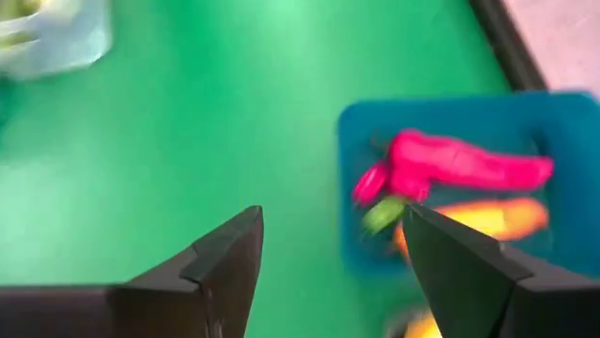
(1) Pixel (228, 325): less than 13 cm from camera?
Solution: yep
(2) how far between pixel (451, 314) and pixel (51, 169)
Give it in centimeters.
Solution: 41.1
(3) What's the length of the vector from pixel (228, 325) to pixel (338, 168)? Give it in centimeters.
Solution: 23.9
